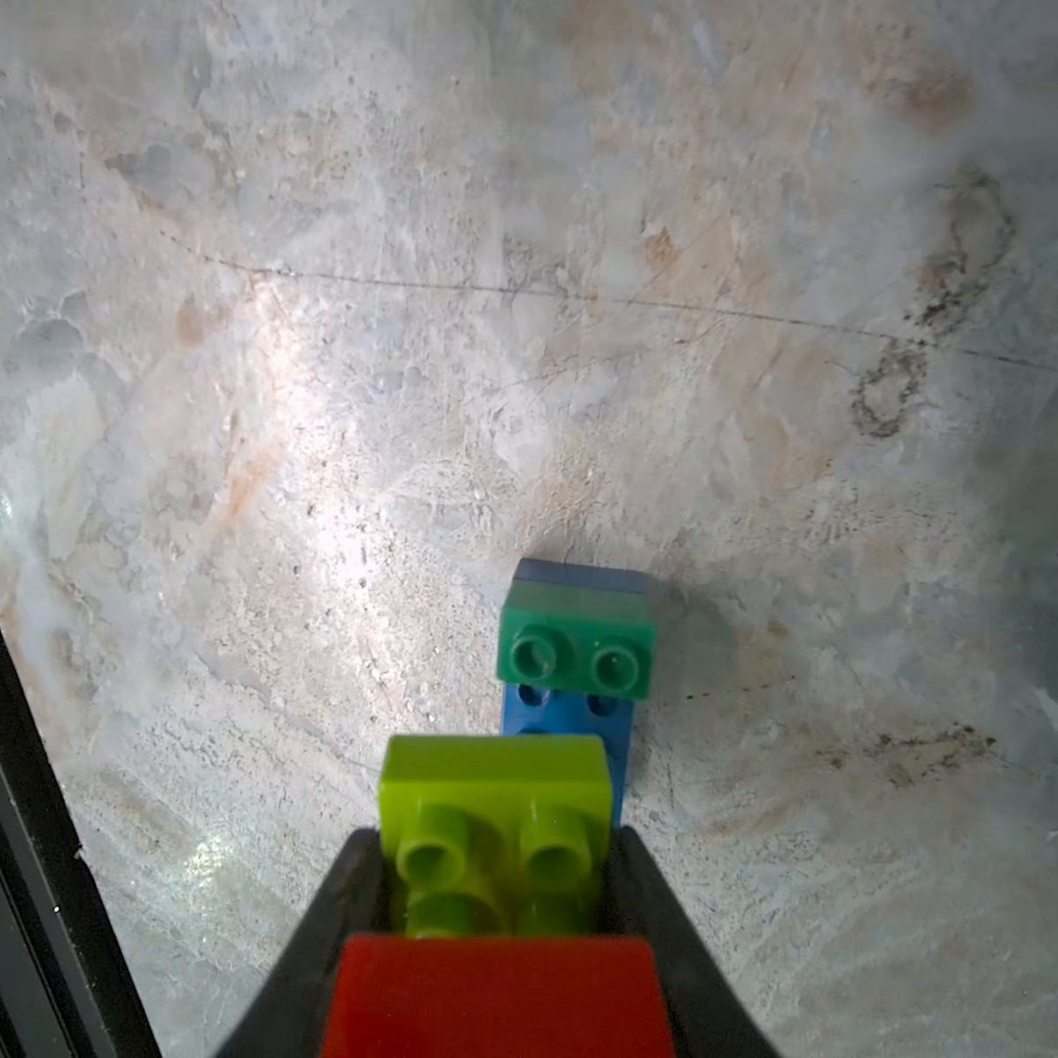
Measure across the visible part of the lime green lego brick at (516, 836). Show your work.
True span: about 3.0 cm
Endpoints: (381, 837), (608, 836)
Apparent span = sqrt((608 - 381)^2 + (837 - 836)^2) = 227 px
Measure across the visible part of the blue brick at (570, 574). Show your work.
True span: about 3.3 cm
Endpoints: (516, 567), (647, 584)
Apparent span = sqrt((647 - 516)^2 + (584 - 567)^2) = 132 px
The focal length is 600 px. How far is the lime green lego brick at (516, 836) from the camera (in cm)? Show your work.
Distance from the camera = focal length * true span / apparent span = 600 * 3.0 / 227 = 7.9 cm
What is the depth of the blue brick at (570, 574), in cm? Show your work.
Distance from the camera = focal length * true span / apparent span = 600 * 3.3 / 132 = 15.0 cm
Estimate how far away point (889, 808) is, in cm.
15.8
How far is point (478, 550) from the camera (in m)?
0.160
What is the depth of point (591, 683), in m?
0.122
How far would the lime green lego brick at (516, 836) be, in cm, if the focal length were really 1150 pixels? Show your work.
Distance from the camera = focal length * true span / apparent span = 1150 * 3.0 / 227 = 15.2 cm
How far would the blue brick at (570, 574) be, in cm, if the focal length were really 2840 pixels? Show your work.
Distance from the camera = focal length * true span / apparent span = 2840 * 3.3 / 132 = 71.0 cm
